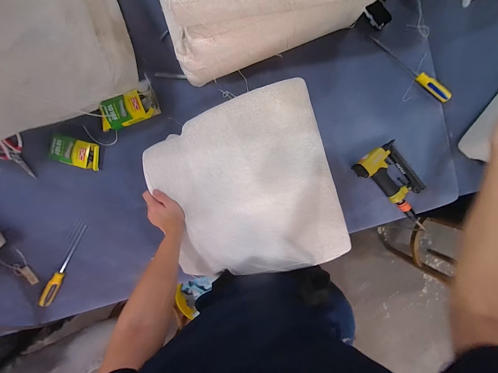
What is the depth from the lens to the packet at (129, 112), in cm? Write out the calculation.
Opposite edges: (101, 119), (156, 99)
Physical size across the view ≈ 16.9 cm
Apparent size = √((156 − 101)² + (119 − 99)²) = 59 px
Focal length ≈ 210 px
Depth = focal length × physical size / apparent size = 210 × 16.9 / 59 = 60.2 cm
